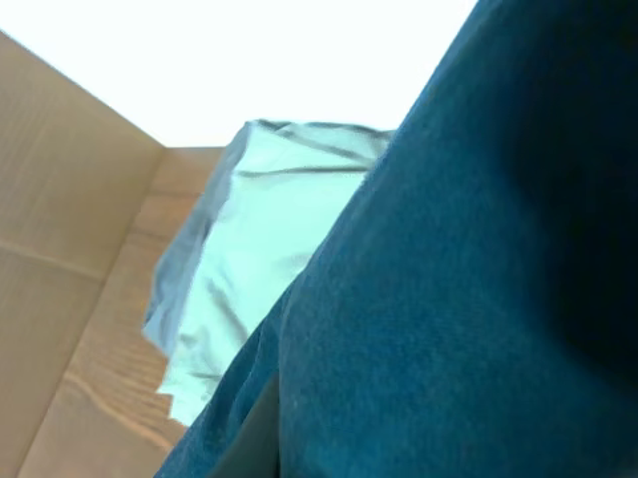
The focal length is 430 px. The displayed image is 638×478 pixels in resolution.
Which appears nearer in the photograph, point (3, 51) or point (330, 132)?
point (330, 132)

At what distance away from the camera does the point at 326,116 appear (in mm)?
407

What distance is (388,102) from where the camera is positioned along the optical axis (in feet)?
1.162

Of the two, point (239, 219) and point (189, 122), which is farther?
point (189, 122)

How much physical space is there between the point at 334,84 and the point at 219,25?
0.100m

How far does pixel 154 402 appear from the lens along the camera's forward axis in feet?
1.505

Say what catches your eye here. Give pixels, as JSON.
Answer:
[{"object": "navy fabric", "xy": [524, 264]}]

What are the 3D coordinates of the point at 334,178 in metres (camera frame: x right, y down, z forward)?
(0.013, -0.050, 0.361)

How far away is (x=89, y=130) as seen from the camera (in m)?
0.550

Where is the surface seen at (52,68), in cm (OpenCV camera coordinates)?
(-31.6, -20.3, 50.4)

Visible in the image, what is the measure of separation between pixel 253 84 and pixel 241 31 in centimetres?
7.0

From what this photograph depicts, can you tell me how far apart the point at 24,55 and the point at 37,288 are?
0.274 meters

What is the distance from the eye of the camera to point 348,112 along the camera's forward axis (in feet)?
1.276

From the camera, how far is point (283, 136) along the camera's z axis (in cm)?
40.1

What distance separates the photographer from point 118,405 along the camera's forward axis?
0.484 m

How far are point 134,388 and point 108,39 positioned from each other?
14.43 inches

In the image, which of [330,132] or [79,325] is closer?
[330,132]

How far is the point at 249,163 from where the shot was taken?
41.2 cm
